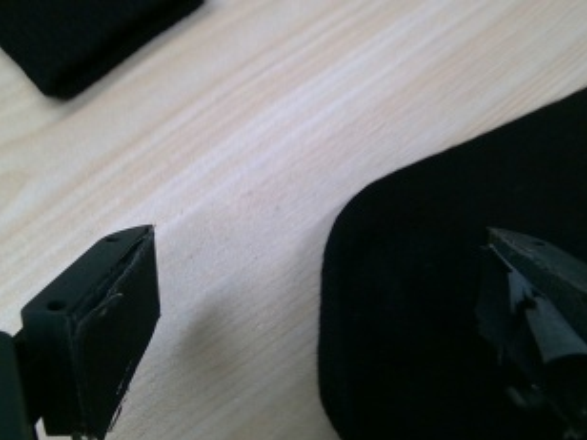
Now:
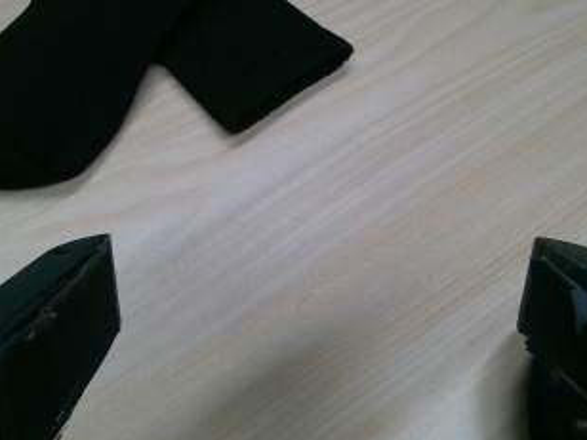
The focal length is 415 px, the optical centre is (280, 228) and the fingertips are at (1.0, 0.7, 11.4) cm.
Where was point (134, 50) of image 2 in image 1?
out of view
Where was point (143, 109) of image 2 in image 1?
out of view
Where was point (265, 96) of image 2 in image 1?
[89, 49]
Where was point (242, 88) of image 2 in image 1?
[66, 41]
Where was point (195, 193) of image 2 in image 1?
[11, 177]
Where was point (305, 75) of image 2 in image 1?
[145, 17]
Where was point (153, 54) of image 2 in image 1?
out of view
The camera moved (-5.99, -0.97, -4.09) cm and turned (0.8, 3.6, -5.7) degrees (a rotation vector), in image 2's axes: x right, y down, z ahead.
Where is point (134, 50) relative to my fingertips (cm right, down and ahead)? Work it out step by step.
Same point in image 1: out of view, so can't triangulate
Depth by eye ≈ 18.7 cm
Right of the camera = (x - centre x) × depth / focal length = (134 - 280) × 18.7 / 415 = -6.6 cm
Down from the camera = (y - centre y) × depth / focal length = (50 - 228) × 18.7 / 415 = -8.0 cm
From the fingertips = (right, down, depth) - fingertips = (-6.6, -8.0, 18.7) - (1.0, 0.7, 11.4) = (-7.6, -8.7, 7.3) cm
Would closing now pinch that exact spot? no
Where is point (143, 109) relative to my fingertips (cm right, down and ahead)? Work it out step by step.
Same point in image 1: out of view, so can't triangulate
Depth by eye ≈ 18.6 cm
Right of the camera = (x - centre x) × depth / focal length = (143 - 280) × 18.6 / 415 = -6.1 cm
Down from the camera = (y - centre y) × depth / focal length = (109 - 228) × 18.6 / 415 = -5.3 cm
From the fingertips = (right, down, depth) - fingertips = (-6.1, -5.3, 18.6) - (1.0, 0.7, 11.4) = (-7.1, -6.0, 7.2) cm
Would closing now pinch that exact spot? no
